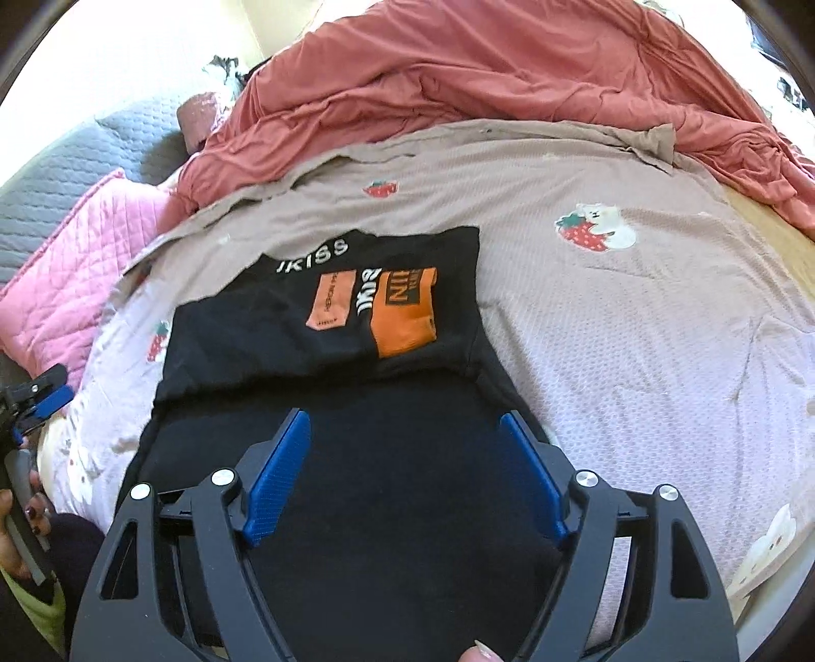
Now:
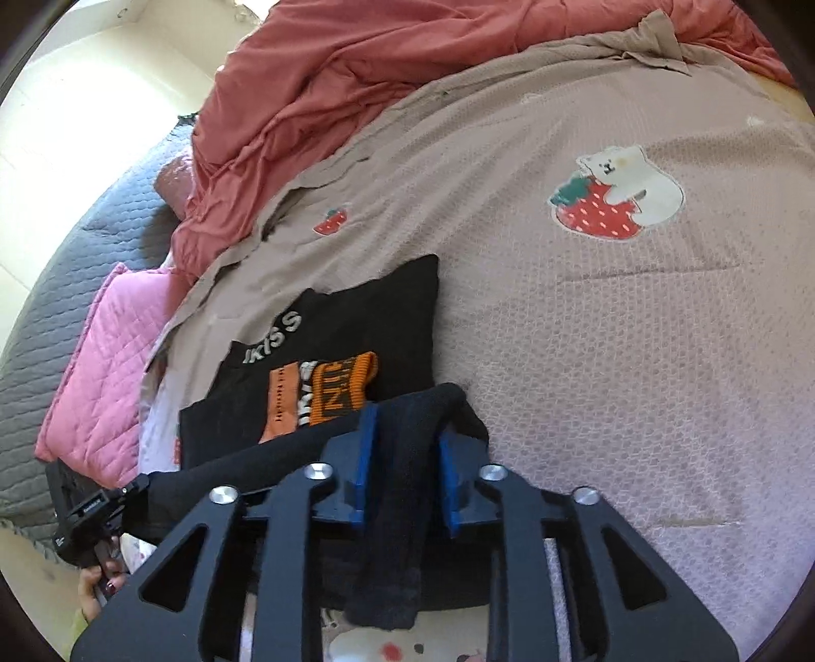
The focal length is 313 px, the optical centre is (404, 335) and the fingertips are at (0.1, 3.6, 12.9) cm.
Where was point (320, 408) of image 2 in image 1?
[384, 298]
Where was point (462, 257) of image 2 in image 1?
[493, 237]
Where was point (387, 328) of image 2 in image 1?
[443, 259]
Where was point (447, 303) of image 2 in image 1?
[483, 260]
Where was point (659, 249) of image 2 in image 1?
[617, 260]
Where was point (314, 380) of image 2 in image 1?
[379, 280]
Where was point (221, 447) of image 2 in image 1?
[245, 333]
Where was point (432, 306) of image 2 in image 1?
[476, 256]
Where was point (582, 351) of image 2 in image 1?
[570, 296]
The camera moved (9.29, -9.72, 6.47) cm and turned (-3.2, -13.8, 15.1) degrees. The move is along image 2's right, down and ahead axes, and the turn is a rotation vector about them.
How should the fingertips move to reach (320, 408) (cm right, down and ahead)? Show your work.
Same point in image 1: (384, 298)
Lens distortion: small
Corrected for the turn = (384, 298) rotated by (3.2, 13.8, -15.1) degrees = (448, 276)
Parallax in y = 276 - 408 = -132 px
Pixels from centre = 276 - 335 = -59 px
Depth = (focal length · move down - pixels from centre · move ahead) / parallax = (313 · (-9.72) - (-59) · 6.47) / (-132) = (-3042.36 - (-381.73)) / (-132) = -2660.63 / (-132) = 20.2 cm
Right of the camera ≈ -5.7 cm
Down from the camera ≈ 4.9 cm
Offset = (right, down, depth) - fingertips = (-5.7, 4.9, 20.2) - (0.1, 3.6, 12.9) = (-5.8, 1.3, 7.3) cm
Between the fingers? no
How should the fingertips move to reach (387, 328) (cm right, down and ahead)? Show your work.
Same point in image 1: (443, 259)
Lens distortion: small
Corrected for the turn = (443, 259) rotated by (3.2, 13.8, -15.1) degrees = (498, 217)
Parallax in x = 498 - 387 = 111 px
Pixels from centre = 498 - 404 = 94 px
Depth = (focal length · move right - pixels from centre · move ahead) / parallax = (313 · 9.29 - 94 · 6.47) / 111 = (2907.77 - 608.18) / 111 = 2299.59 / 111 = 20.7 cm
Right of the camera = (x - centre x) · depth / focal length = (387 - 404) · 20.7 / 313 = -1.1 cm
Down from the camera = (y - centre y) · depth / focal length = (328 - 335) · 20.7 / 313 = -0.5 cm
Offset = (right, down, depth) - fingertips = (-1.1, -0.5, 20.7) - (0.1, 3.6, 12.9) = (-1.2, -4.1, 7.8) cm
Between the fingers? no
